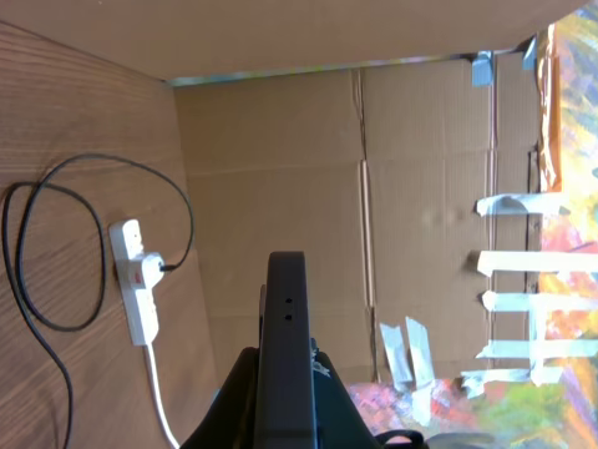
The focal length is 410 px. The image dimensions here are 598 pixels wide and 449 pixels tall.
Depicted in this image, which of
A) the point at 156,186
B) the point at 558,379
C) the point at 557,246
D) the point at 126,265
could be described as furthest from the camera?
the point at 558,379

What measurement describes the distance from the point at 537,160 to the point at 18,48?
40.92 inches

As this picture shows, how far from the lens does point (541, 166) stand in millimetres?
981

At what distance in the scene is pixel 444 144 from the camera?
974mm

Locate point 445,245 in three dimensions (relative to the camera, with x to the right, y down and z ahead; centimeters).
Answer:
(36.6, 5.2, 101.8)

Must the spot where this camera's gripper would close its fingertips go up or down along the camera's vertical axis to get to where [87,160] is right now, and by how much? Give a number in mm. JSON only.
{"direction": "up", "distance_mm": 126}

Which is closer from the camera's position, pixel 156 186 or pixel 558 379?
pixel 156 186

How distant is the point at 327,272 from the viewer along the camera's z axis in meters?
1.041

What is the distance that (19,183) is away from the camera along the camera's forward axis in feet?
1.426

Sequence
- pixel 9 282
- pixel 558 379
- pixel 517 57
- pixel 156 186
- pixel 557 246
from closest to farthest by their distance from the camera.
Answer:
pixel 9 282 → pixel 156 186 → pixel 517 57 → pixel 557 246 → pixel 558 379

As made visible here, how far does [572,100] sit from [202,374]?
1109 mm

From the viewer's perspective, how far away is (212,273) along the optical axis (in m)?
1.059

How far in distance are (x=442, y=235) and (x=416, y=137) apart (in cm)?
24.9

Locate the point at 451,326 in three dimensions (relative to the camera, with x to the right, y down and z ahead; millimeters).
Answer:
(398, 265, 1059)

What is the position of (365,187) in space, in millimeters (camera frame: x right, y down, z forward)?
(163, -90, 996)

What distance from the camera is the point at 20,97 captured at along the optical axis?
0.446 metres

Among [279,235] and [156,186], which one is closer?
[156,186]

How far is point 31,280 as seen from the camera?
17.35 inches

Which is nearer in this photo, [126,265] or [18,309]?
[18,309]

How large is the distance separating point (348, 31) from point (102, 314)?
0.573 meters

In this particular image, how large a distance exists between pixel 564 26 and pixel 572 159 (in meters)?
0.302

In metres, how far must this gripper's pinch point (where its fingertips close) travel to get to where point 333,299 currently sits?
0.978

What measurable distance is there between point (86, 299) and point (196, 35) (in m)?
0.404

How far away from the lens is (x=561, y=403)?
3.604 ft

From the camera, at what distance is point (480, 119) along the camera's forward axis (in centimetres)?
96.3

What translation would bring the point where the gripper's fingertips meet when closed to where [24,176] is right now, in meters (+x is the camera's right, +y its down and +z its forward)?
(-0.304, -0.087, 0.348)

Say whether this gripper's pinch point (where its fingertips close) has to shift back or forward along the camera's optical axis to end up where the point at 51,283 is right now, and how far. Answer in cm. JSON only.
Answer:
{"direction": "forward", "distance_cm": 37.8}
